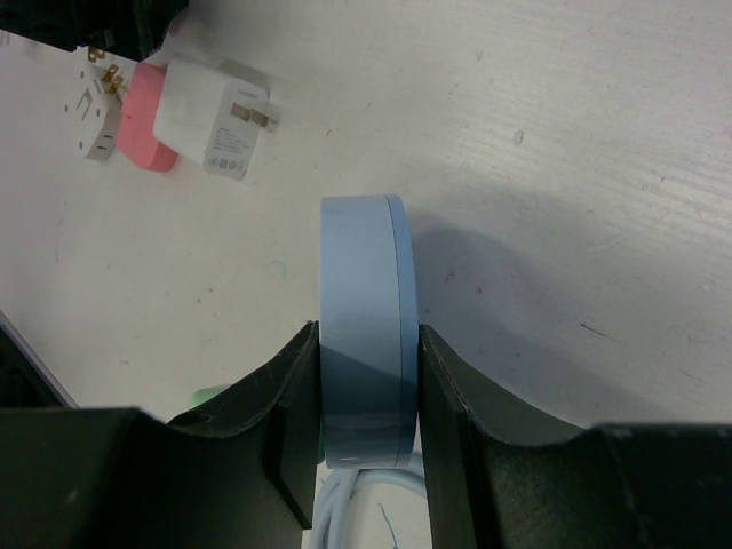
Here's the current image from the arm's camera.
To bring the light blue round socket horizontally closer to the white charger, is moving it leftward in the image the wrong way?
No
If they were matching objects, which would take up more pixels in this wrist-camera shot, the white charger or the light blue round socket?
The light blue round socket
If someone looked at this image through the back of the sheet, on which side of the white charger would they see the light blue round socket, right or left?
Left
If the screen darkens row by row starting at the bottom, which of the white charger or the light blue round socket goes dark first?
The light blue round socket
